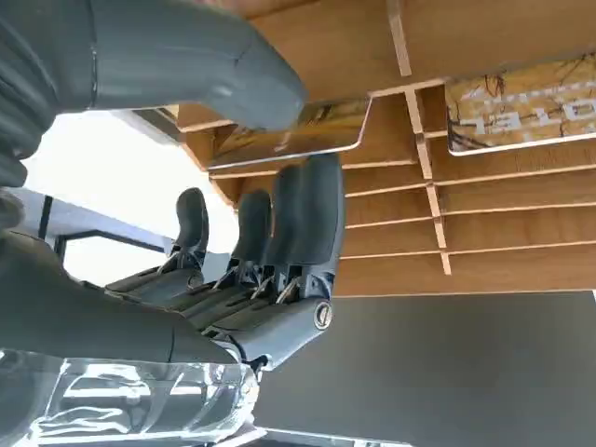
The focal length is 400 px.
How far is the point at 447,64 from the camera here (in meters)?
0.14

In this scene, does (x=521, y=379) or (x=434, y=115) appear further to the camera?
(x=521, y=379)

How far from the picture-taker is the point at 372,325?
0.35 meters

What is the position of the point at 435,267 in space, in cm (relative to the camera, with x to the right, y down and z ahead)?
(8.3, 2.7, 24.4)

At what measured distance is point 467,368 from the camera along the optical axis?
0.999ft

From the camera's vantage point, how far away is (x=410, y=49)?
147 mm

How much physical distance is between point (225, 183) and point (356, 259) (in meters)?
0.10

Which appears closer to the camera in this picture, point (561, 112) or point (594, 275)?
point (561, 112)

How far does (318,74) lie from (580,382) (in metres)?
0.28

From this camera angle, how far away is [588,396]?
272 mm

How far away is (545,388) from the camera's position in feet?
0.92

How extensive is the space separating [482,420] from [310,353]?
14.2 centimetres

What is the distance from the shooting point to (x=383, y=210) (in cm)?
21.3

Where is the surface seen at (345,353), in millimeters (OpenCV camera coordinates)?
(40, 111, 343)

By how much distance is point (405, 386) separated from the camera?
0.31 meters

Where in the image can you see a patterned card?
[298,130]

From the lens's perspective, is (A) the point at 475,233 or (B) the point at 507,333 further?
(B) the point at 507,333

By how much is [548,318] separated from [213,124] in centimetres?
28.4
